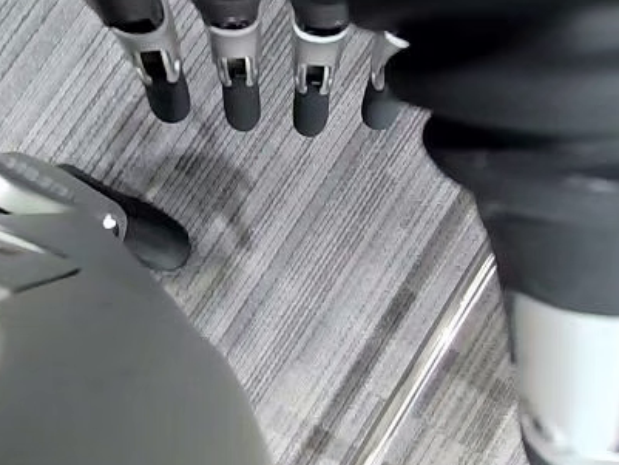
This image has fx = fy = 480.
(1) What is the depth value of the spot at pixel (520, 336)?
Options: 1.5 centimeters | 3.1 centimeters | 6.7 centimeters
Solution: 6.7 centimeters
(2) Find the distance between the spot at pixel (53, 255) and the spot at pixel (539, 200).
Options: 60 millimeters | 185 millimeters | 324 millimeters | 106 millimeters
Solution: 185 millimeters
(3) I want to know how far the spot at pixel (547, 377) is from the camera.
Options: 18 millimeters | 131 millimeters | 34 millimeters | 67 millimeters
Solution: 67 millimeters
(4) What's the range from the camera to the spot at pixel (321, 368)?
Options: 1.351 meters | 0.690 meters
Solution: 0.690 meters
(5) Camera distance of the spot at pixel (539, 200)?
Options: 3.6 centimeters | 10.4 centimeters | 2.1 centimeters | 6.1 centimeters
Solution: 6.1 centimeters
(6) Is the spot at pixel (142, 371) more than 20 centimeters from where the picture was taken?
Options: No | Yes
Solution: No
